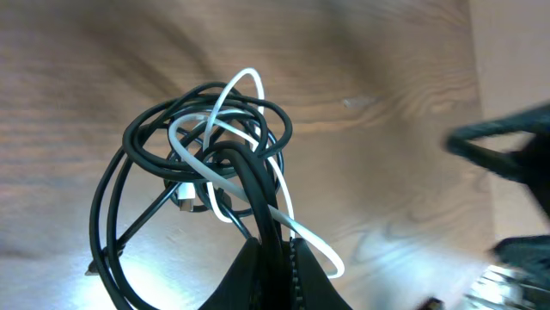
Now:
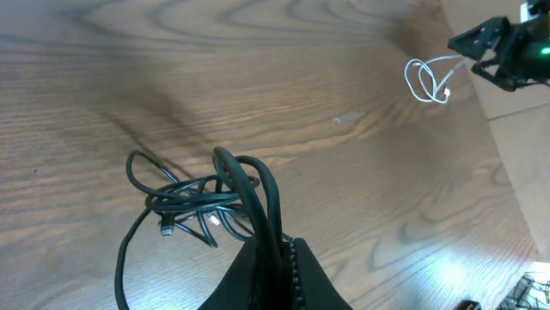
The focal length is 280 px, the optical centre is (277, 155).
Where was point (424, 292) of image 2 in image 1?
[396, 288]
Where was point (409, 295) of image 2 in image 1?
[383, 291]
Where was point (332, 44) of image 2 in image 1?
[355, 15]
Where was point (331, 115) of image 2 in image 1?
[341, 97]
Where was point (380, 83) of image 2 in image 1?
[395, 69]
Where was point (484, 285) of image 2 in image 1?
[449, 285]
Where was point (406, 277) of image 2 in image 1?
[384, 273]
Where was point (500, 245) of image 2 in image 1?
[469, 249]
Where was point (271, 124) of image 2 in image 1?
[279, 96]
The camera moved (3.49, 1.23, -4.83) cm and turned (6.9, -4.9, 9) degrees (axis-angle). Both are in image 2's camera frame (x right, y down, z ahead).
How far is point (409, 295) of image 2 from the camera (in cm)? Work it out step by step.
Same point in image 1: (383, 291)
Lens distortion: small
Without the rotation = (383, 291) rotated by (-6.9, 4.9, -9) degrees = (445, 319)
Shift in x = 445 - 409 = 36 px
Pixels from centre = 445 - 277 = 168 px
Depth = (focal length * move right - pixels from centre * move ahead) / shift = (280 * 3.49 - 168 * (-4.83)) / 36 = (977.2 - (-811.44)) / 36 = 1788.64 / 36 = 49.7 cm
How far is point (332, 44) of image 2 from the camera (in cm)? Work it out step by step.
Same point in image 1: (355, 15)
Lens distortion: small
Without the rotation = (355, 15) rotated by (-6.9, 4.9, -9) degrees = (357, 40)
Shift in x = 357 - 332 = 25 px
Pixels from centre = 357 - 277 = 80 px
Depth = (focal length * move right - pixels from centre * move ahead) / shift = (280 * 3.49 - 80 * (-4.83)) / 25 = (977.2 - (-386.4)) / 25 = 1363.6 / 25 = 54.5 cm
